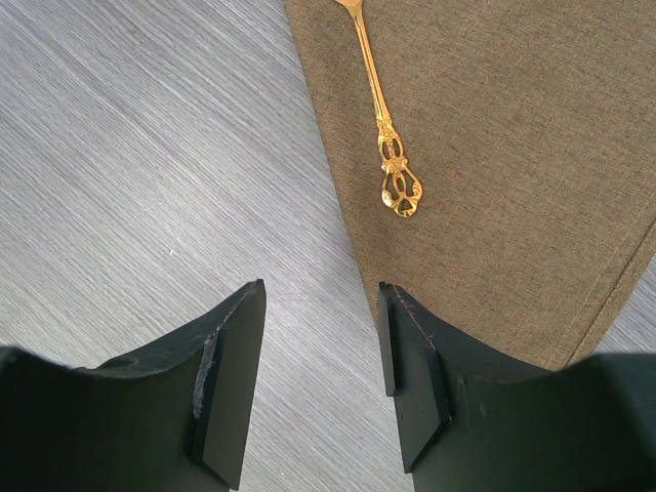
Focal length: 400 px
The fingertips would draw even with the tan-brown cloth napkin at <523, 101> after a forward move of 14.6 cm.
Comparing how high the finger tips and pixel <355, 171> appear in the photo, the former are lower.
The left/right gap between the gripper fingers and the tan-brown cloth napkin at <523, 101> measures 12.3 cm right.
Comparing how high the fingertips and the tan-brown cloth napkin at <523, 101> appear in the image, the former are lower.
